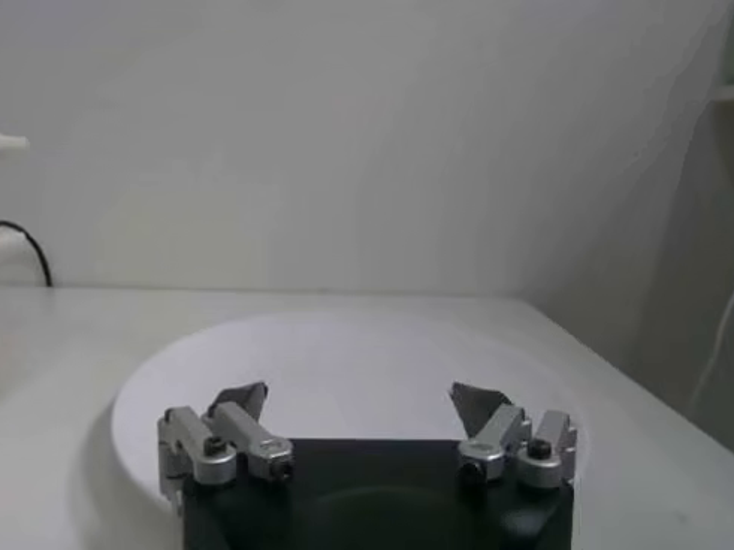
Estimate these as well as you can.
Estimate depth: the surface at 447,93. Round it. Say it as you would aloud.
sixty-one centimetres
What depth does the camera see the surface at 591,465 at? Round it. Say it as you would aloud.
thirty-two centimetres
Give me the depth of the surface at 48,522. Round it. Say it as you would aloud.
twenty-four centimetres
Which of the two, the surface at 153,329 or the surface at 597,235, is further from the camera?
the surface at 597,235
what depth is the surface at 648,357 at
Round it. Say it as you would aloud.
seventy-four centimetres
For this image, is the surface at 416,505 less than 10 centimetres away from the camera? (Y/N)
N
